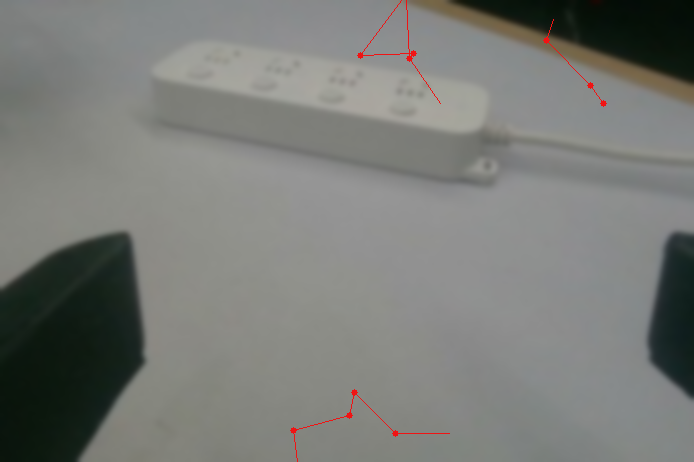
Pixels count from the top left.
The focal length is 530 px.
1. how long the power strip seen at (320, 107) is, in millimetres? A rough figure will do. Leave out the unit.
192
